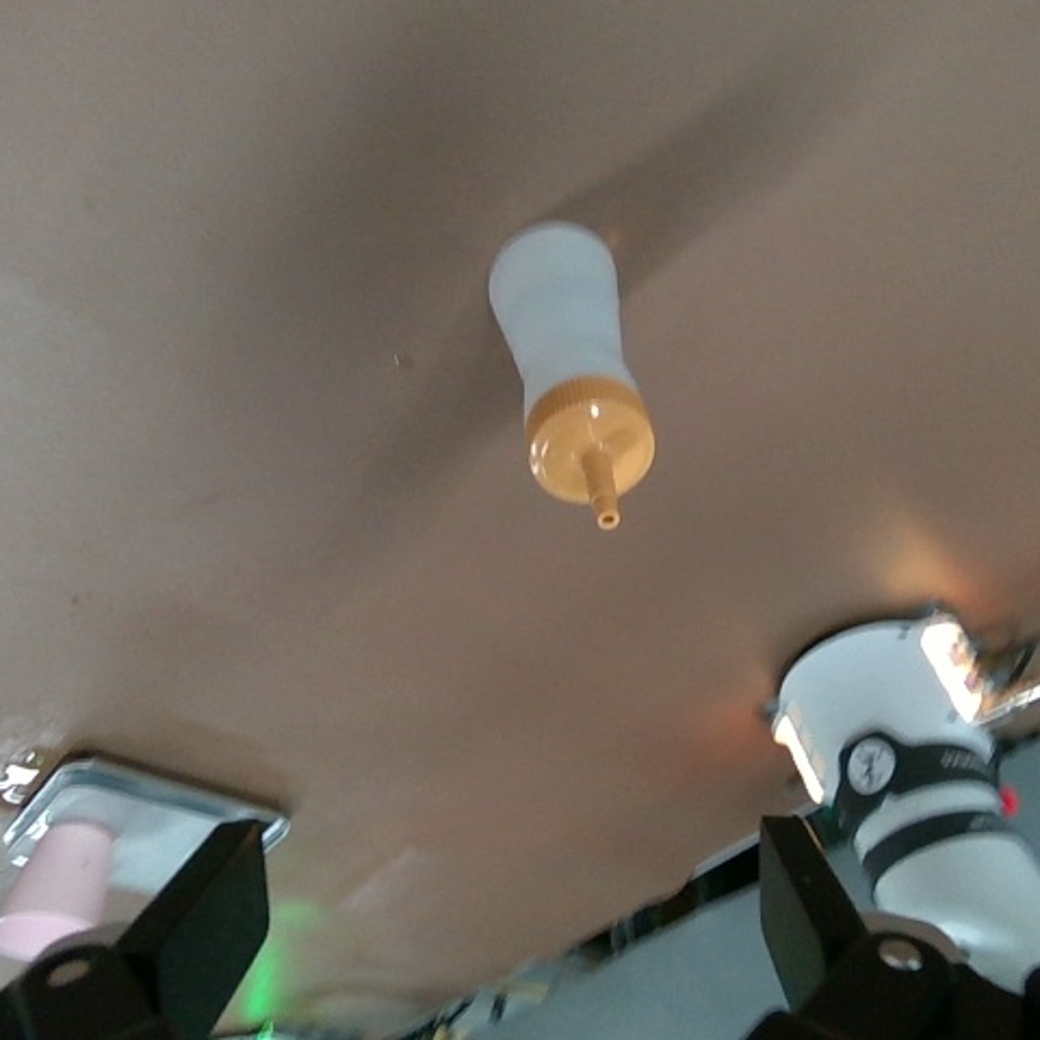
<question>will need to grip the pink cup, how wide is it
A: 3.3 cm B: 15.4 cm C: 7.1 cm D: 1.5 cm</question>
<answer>C</answer>
